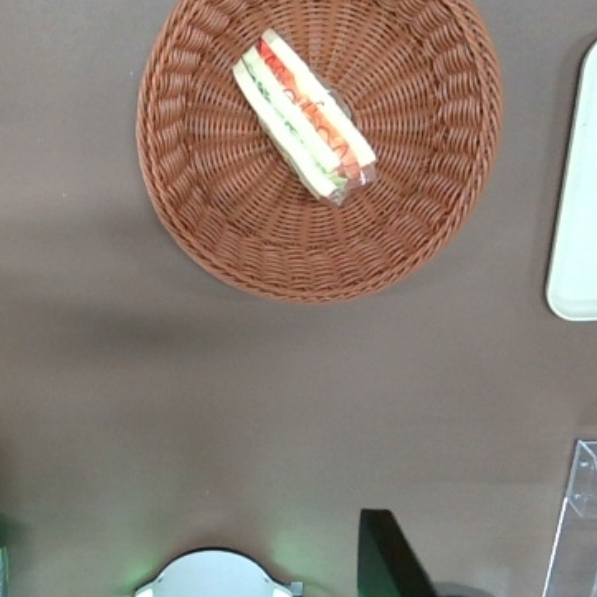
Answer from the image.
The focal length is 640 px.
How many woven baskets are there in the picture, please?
Just one.
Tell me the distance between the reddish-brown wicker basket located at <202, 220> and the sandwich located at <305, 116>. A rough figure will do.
5 in
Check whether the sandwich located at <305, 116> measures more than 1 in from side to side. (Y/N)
Y
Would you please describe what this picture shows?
A wrapped sandwich lies in a round brown woven basket on a grey-brown surface, with a white tray and a clear plastic object partly visible on the right and parts of what may be a gripper at the bottom.
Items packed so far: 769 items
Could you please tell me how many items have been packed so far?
So far, 769 items have been packed.
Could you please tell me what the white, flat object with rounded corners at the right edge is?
It looks like a white tray, only partly in view.
